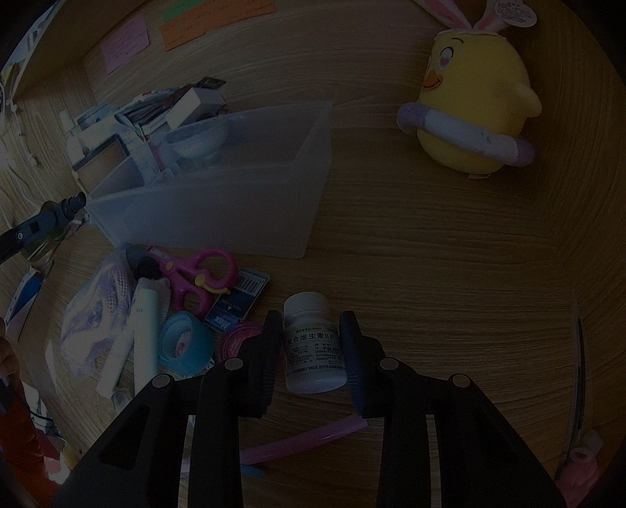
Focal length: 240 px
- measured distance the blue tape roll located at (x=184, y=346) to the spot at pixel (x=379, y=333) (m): 0.12
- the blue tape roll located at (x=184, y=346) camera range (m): 0.13
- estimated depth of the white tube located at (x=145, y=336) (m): 0.11
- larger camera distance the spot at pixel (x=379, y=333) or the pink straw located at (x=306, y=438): spot at pixel (x=379, y=333)
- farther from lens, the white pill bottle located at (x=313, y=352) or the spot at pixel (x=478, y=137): spot at pixel (x=478, y=137)
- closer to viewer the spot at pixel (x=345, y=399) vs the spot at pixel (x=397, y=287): spot at pixel (x=345, y=399)
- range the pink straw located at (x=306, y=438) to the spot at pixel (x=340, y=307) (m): 0.08
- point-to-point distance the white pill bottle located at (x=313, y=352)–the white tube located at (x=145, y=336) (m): 0.10
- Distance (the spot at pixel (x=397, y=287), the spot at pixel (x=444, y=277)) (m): 0.04
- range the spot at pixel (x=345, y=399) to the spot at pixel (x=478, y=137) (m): 0.21
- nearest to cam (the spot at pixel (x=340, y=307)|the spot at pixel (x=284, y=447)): spot at pixel (x=284, y=447)
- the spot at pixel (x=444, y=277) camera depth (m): 0.15
